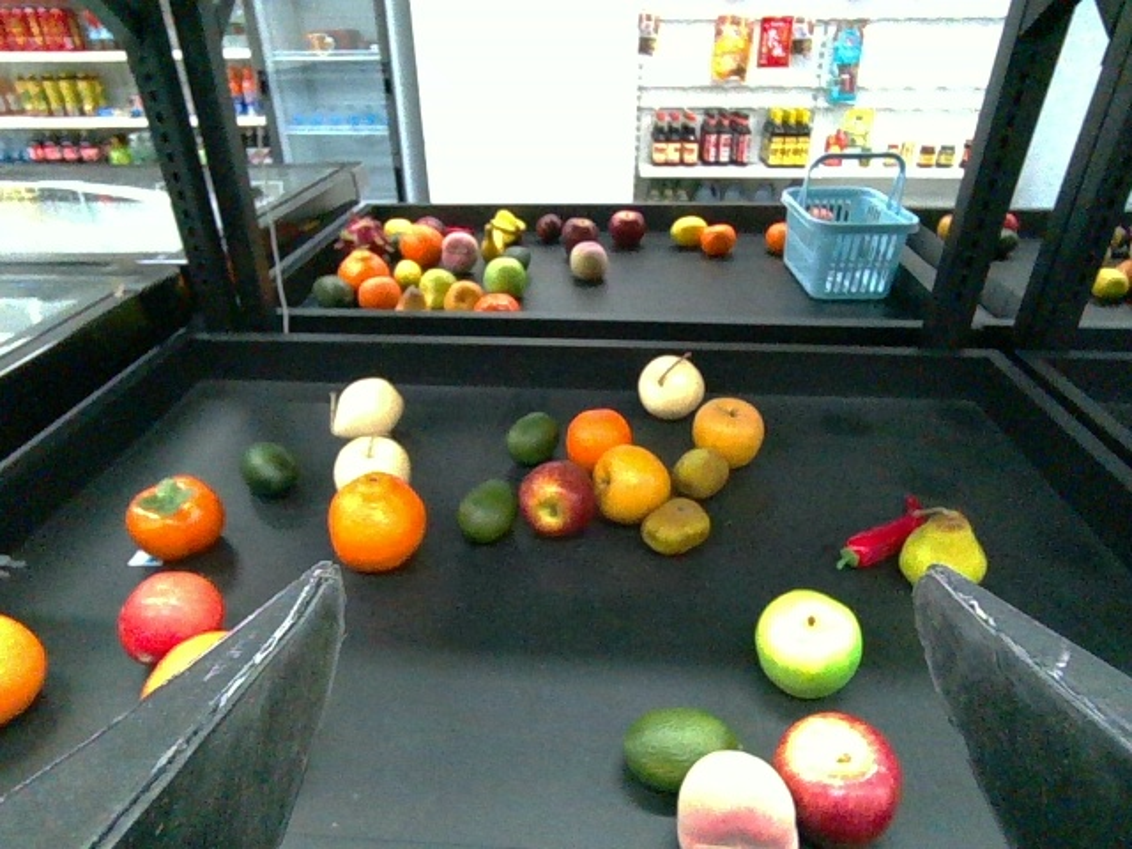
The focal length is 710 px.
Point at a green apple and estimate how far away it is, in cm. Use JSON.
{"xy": [807, 642], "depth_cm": 56.1}
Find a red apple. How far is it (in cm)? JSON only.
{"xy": [558, 499], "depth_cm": 72.9}
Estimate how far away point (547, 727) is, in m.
0.56
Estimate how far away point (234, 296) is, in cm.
107.6
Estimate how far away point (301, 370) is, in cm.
106.5
